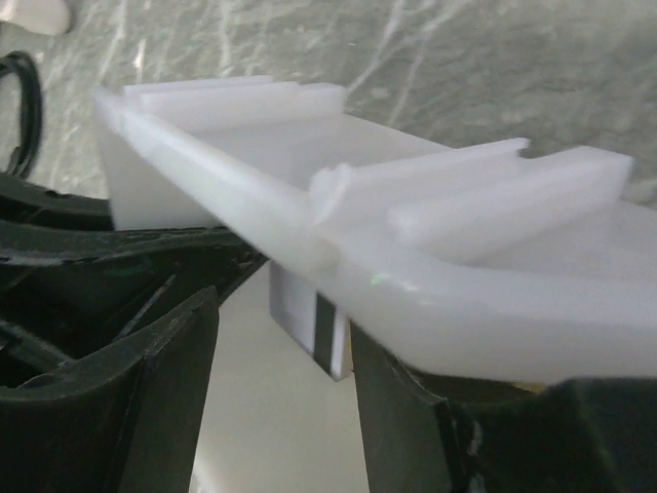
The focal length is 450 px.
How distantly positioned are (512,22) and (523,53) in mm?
13

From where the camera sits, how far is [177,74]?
285mm

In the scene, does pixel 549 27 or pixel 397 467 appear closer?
pixel 397 467

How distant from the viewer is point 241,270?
0.177 m

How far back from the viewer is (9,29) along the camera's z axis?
45.2cm

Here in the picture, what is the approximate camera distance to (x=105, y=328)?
156 mm

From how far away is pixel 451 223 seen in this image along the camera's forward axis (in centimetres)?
8.6

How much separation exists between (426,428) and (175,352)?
60mm

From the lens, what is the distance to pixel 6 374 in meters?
0.132

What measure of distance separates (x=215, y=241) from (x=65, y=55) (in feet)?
1.086

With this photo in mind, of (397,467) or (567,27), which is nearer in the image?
(397,467)

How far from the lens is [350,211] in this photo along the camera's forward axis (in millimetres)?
81

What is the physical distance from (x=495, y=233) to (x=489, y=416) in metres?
0.057

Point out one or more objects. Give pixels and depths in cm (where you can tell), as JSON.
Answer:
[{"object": "pale credit card", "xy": [312, 319]}, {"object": "tilted white plastic bin", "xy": [471, 277], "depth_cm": 6.9}]

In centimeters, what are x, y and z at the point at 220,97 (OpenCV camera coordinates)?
(-3.3, -4.5, 13.3)

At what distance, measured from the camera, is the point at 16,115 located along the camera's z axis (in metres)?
0.433

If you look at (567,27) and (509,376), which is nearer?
(509,376)

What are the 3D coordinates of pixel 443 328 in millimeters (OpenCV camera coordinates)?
(17, 12, 68)
